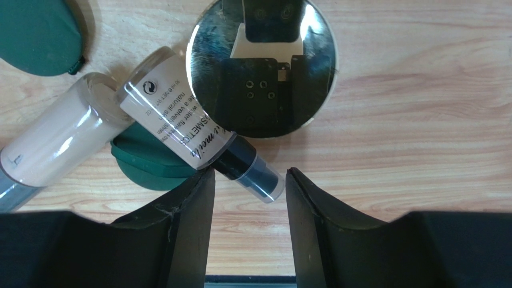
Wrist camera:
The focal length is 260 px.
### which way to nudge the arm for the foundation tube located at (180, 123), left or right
Hmm, left.

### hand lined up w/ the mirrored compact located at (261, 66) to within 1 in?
No.

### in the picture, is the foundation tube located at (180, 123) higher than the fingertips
Yes.

